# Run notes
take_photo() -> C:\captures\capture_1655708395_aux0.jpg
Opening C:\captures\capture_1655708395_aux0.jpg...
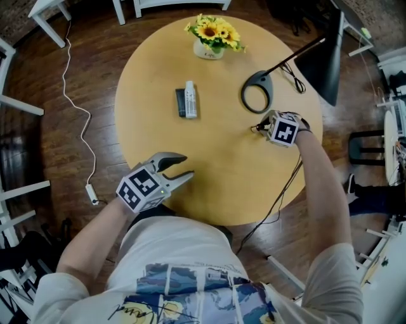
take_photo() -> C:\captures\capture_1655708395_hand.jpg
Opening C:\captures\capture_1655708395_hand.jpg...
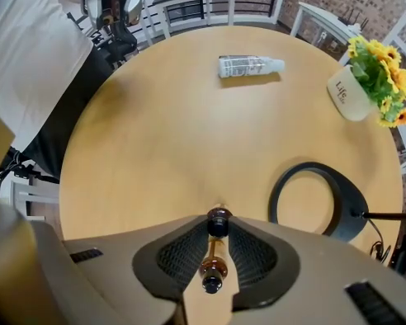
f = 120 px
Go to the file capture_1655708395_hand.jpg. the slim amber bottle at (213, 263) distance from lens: 12.5 cm
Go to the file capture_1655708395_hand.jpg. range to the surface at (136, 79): 26.0 cm
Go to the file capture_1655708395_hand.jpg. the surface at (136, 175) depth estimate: 20.3 cm
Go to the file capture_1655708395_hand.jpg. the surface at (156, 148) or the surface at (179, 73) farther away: the surface at (179, 73)
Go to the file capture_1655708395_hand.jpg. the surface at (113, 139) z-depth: 22.7 cm
